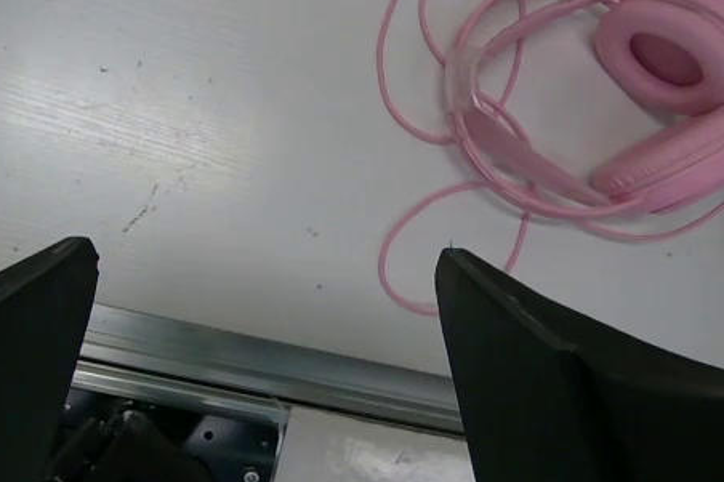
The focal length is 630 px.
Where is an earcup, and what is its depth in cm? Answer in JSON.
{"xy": [684, 162], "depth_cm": 40.4}
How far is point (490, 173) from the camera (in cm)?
47.7
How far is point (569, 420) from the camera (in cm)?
7.8
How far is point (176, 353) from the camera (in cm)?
45.2
